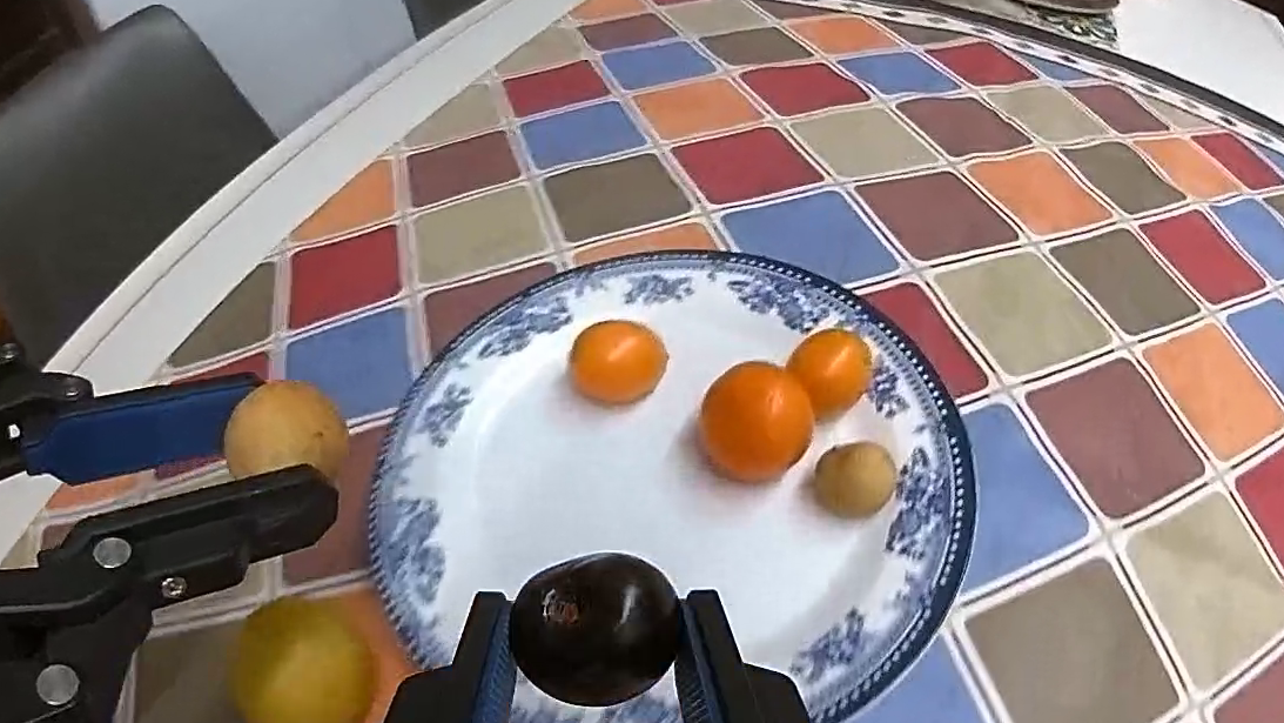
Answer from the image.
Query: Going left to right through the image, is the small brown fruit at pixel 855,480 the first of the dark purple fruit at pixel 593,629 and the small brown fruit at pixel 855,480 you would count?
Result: no
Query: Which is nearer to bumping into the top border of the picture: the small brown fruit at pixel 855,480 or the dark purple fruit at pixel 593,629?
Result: the small brown fruit
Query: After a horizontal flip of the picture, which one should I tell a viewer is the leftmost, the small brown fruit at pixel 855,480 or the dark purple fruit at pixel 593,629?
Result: the small brown fruit
